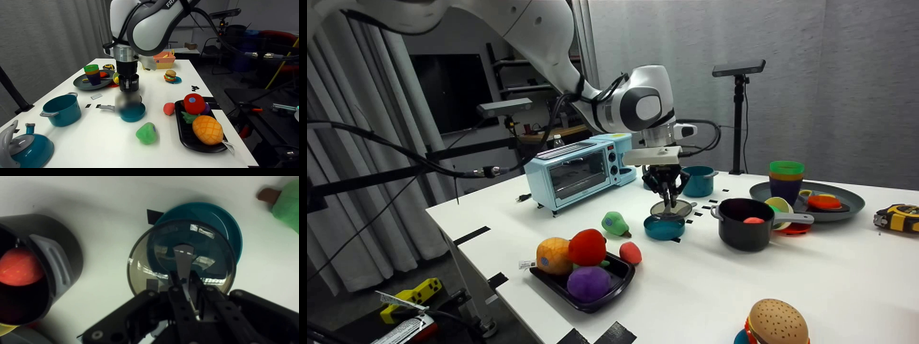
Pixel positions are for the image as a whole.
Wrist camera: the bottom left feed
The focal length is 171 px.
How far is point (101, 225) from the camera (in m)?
0.223
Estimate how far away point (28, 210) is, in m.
0.220
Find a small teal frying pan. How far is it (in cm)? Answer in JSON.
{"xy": [198, 211], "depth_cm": 20.2}
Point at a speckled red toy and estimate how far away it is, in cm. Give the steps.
Position in the image: (21, 267)
Edges: (21, 248), (21, 286)
Size in pixels = 286 - 248 = 38 px
True size ≈ 4.7 cm
Depth = focal length · true size / size in pixels = 171 · 4.7 / 38 = 21.2 cm
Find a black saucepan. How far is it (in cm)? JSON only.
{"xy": [65, 232], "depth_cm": 22.2}
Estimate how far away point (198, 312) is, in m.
0.136
